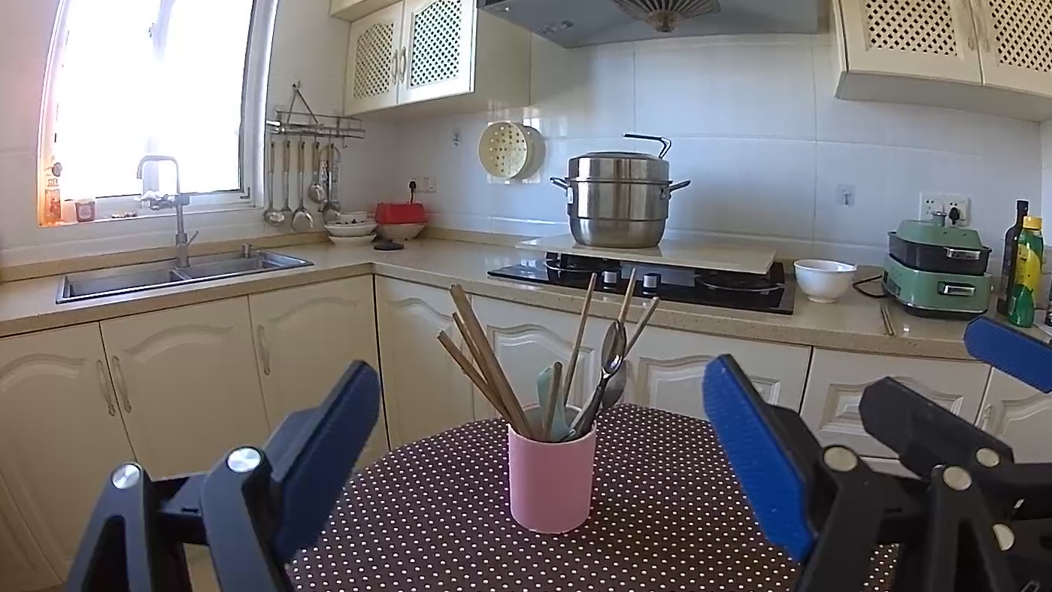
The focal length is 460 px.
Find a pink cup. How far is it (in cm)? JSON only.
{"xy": [550, 475], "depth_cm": 37.0}
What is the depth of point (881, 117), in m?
1.037
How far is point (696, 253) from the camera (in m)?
1.098
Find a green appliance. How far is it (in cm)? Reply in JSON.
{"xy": [934, 271], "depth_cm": 68.8}
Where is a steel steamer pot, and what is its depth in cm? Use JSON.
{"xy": [616, 193], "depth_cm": 115.0}
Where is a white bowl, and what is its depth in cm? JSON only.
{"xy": [821, 277], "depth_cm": 86.1}
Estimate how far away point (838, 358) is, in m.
0.704
